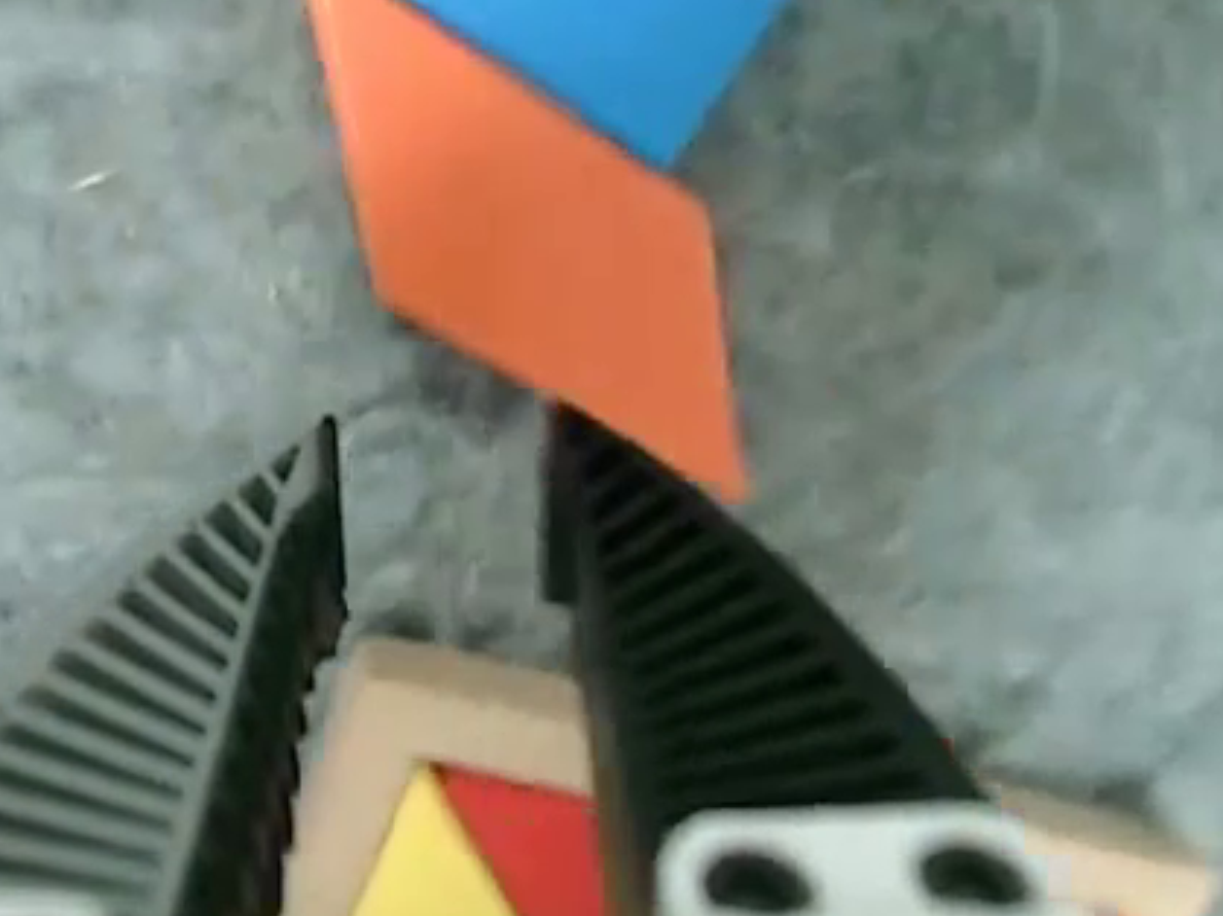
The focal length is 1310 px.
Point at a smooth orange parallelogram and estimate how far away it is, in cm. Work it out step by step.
Location: (518, 234)
Edge pixels: (444, 340), (586, 130)
Size in pixels = sqrt((586 - 444)^2 + (340 - 130)^2) = 254 px
True size ≈ 2.7 cm
Depth = focal length * true size / size in pixels = 1310 * 2.7 / 254 = 13.9 cm
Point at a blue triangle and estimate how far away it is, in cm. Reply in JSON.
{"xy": [626, 16], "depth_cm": 13.4}
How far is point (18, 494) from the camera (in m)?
0.144
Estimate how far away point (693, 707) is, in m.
0.089
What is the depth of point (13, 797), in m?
0.082
